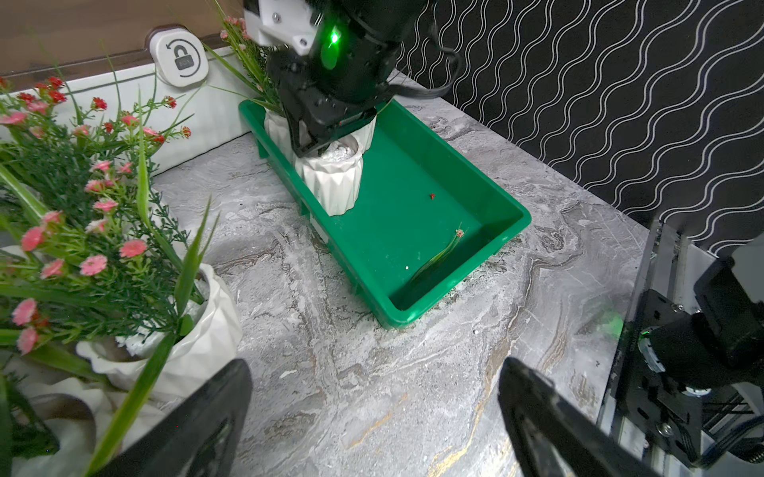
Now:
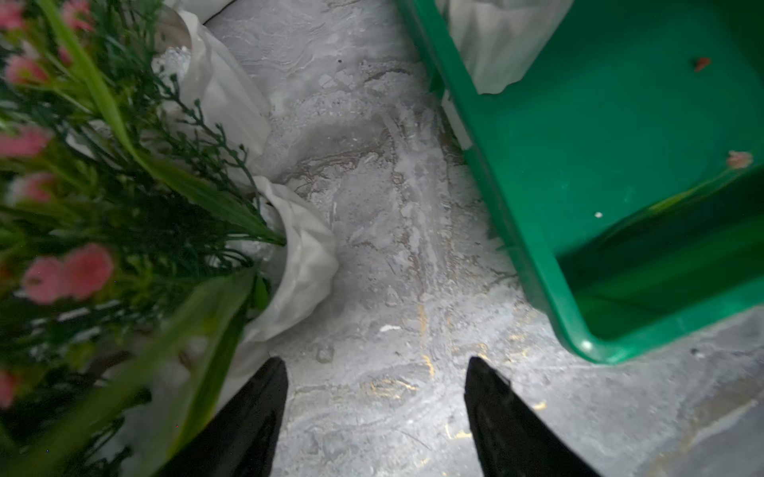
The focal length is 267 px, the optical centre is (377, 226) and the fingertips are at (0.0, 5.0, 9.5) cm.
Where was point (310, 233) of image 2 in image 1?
[224, 298]
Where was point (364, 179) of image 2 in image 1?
[261, 271]
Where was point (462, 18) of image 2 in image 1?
[311, 178]
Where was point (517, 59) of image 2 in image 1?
[344, 197]
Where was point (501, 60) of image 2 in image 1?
[336, 197]
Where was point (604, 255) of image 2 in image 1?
[415, 288]
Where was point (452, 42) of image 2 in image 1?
[308, 189]
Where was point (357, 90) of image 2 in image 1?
[254, 219]
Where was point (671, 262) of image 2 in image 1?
[444, 282]
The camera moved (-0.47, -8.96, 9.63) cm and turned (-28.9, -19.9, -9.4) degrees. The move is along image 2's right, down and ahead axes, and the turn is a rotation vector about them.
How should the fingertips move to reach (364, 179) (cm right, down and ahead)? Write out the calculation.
Match in image 1: (261, 271)
Lens distortion: small, but non-square pixels can throw off triangulation
Depth by eye ≈ 21.4 cm
Right of the camera ≈ -1.0 cm
Down from the camera ≈ -3.5 cm
Offset = (right, down, depth) − fingertips = (-1.0, -3.5, 21.4) − (0.0, 5.0, 9.5) = (-1.0, -8.5, 11.9) cm
Between the fingers? no
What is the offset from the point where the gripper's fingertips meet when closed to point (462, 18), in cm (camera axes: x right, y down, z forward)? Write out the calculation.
Match in image 1: (311, 178)
Lens distortion: small
Corrected for the turn = (311, 178) rotated by (28.9, 19.9, 9.4) degrees = (426, 6)
Disparity in x = 426 − 462 = -36 px
Pixels from centre = 426 − 377 = 49 px
Depth = (focal length × move right − pixels from centre × move ahead) ÷ disparity = (267 × (-0.47) − 49 × 9.63) ÷ (-36) = (-125.49 − 471.87) ÷ (-36) = -597.36 ÷ (-36) = 16.6 cm
Right of the camera ≈ 5.3 cm
Down from the camera ≈ -12.1 cm
Offset = (right, down, depth) − fingertips = (5.3, -12.1, 16.6) − (0.0, 5.0, 9.5) = (5.3, -17.1, 7.1) cm
Between the fingers? no
